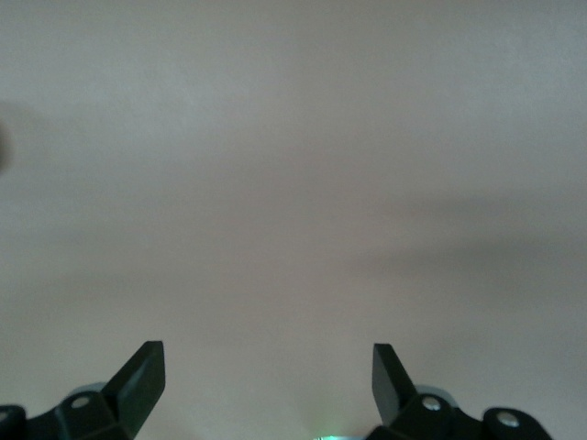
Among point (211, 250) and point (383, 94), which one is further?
point (211, 250)

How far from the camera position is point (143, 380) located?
0.128 m

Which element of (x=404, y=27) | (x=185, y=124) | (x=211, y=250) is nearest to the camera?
(x=404, y=27)

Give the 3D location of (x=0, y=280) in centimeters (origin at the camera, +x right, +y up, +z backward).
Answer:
(-52.8, -10.7, -62.9)

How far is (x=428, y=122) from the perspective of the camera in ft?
1.718

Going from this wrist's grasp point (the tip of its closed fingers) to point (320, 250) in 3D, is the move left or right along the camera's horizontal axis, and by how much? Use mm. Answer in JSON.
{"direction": "right", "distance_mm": 51}

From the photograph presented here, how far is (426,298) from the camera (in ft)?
1.940

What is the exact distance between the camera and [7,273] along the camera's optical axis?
62.4 centimetres

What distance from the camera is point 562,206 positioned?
542 millimetres

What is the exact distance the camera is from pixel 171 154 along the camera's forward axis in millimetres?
556

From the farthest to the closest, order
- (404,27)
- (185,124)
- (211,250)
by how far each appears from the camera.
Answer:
(211,250) → (185,124) → (404,27)

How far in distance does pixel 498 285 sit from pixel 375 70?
396mm

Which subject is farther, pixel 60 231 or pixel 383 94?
pixel 60 231

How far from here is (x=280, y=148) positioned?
1.781 ft

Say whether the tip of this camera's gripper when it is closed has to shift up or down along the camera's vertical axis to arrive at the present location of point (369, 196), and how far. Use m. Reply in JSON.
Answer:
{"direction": "up", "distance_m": 0.099}

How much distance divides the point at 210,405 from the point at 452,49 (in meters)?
0.728

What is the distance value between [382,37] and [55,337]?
2.484 feet

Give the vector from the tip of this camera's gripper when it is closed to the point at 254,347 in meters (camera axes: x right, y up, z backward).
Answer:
(-0.063, -0.166, -0.469)

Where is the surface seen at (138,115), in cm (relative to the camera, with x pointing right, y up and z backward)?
(-24.3, 16.3, -54.4)

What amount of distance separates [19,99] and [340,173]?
20.24 inches

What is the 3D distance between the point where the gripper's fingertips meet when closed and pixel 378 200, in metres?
0.427

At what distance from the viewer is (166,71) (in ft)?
1.723

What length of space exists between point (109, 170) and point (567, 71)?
0.699 m

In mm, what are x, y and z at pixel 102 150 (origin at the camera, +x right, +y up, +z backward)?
(-308, 113, -562)

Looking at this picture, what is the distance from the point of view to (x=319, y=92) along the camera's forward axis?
0.520m

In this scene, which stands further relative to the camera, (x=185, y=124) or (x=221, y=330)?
(x=221, y=330)

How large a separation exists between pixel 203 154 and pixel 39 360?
0.515m
